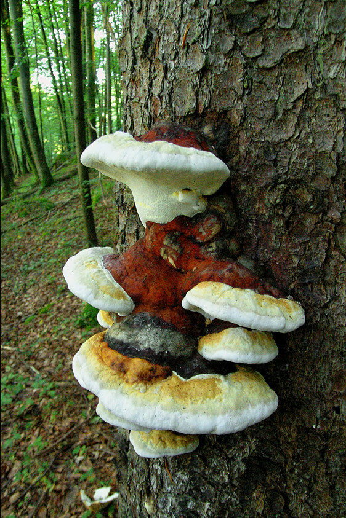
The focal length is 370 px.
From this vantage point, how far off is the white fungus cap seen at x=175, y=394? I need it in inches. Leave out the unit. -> 13.3
